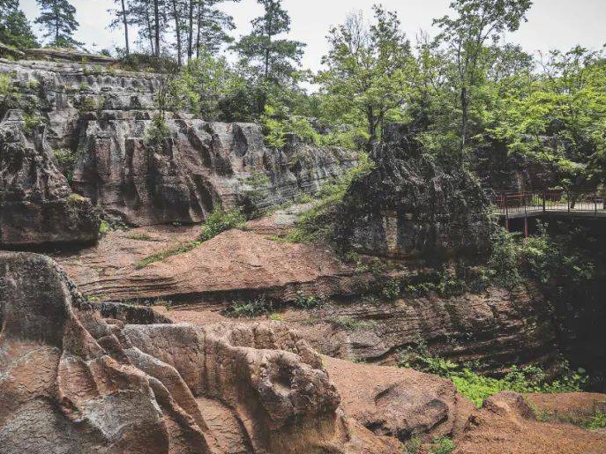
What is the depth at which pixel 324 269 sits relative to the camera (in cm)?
1322

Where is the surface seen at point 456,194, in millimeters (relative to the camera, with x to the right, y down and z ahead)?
(6114, -1356, 13906)

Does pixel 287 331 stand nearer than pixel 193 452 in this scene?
No

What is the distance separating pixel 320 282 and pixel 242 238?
3988 mm

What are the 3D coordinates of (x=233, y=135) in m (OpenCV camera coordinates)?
(-3.82, -5.13, 19.14)

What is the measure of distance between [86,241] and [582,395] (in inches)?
661

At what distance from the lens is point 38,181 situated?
13.7 metres

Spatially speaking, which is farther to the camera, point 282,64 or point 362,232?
point 282,64

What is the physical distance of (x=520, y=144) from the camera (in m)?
19.5

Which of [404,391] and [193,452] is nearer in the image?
[193,452]

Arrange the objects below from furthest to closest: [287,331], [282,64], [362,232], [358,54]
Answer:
1. [282,64]
2. [358,54]
3. [362,232]
4. [287,331]

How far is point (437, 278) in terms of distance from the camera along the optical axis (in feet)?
44.6

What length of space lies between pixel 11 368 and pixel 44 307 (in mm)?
745

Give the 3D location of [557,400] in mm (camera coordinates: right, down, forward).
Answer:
(5804, 3912, 8363)

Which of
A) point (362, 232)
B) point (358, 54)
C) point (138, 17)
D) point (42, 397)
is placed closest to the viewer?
point (42, 397)

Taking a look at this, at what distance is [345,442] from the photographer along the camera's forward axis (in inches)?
247

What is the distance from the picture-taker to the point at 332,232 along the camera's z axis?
14.4m

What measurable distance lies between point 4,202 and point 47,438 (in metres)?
12.9

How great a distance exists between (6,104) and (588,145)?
30.9m

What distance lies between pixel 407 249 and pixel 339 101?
363 inches

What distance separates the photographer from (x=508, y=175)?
72.4 ft

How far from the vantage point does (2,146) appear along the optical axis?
46.3 feet

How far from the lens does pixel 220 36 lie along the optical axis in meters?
28.3
